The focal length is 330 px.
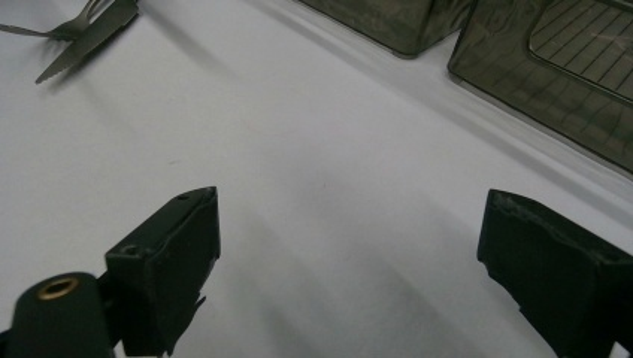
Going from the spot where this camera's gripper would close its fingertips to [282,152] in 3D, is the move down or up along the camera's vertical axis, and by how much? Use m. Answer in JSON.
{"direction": "up", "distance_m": 0.019}

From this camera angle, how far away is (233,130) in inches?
6.56

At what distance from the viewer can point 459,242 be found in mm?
130

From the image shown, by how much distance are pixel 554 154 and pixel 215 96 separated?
0.181 metres

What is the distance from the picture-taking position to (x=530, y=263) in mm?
73

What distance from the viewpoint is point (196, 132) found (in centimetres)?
16.6

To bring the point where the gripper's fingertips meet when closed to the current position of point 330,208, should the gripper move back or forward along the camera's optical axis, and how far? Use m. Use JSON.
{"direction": "forward", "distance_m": 0.027}

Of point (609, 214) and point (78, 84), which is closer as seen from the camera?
point (609, 214)

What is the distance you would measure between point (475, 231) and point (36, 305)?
13.8 cm

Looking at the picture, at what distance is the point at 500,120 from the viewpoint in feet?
0.579

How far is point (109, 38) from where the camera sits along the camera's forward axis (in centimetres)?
21.9

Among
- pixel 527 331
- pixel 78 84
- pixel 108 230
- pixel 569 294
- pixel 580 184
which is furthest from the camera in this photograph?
pixel 78 84

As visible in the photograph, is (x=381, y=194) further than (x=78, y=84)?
No

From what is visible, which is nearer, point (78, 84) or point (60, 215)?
point (60, 215)

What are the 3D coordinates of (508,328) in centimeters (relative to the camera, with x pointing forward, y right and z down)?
(11.0, 6.6, 5.1)

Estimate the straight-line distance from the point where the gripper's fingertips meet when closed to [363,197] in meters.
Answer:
0.033

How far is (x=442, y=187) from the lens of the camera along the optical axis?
147 mm

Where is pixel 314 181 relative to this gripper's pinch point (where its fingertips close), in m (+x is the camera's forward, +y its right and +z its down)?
(0.036, -0.010, -0.006)

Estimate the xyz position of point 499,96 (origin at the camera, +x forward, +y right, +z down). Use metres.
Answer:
(0.180, 0.102, -0.046)

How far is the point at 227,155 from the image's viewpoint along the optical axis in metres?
0.156

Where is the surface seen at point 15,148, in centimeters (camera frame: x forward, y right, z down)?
(15.7, -14.6, -1.5)

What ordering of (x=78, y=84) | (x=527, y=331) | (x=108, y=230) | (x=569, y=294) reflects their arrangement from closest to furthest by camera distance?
(x=569, y=294) → (x=527, y=331) → (x=108, y=230) → (x=78, y=84)

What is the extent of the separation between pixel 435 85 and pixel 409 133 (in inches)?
1.82

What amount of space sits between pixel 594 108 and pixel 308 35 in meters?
0.169

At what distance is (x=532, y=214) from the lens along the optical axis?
73 mm

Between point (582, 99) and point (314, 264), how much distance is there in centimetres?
14.8

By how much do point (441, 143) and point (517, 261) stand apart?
96 millimetres
